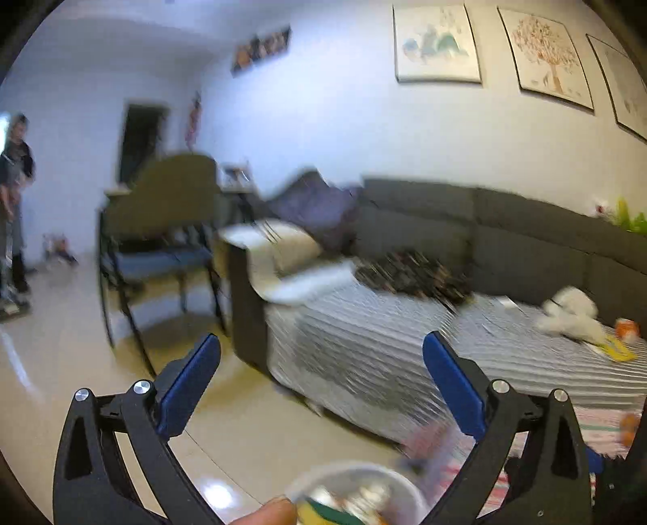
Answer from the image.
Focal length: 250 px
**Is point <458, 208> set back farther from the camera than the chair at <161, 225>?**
Yes

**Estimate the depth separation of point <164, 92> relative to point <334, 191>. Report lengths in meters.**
1.078 meters

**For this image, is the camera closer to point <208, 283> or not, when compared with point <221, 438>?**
No

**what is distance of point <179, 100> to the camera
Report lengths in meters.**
2.438 meters

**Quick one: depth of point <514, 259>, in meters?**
0.765 meters

